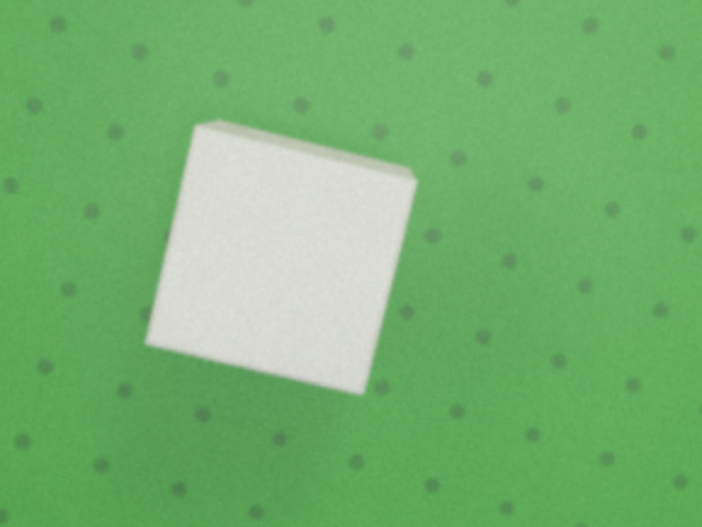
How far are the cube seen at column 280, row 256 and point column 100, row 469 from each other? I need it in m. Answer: approx 0.09 m
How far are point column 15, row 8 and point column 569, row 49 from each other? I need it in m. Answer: approx 0.13 m
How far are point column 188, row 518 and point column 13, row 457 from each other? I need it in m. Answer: approx 0.04 m
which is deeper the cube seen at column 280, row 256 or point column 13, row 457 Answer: Probably point column 13, row 457.
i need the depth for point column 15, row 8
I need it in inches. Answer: About 12 in.
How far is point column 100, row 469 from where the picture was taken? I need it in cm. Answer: That's 32 cm.
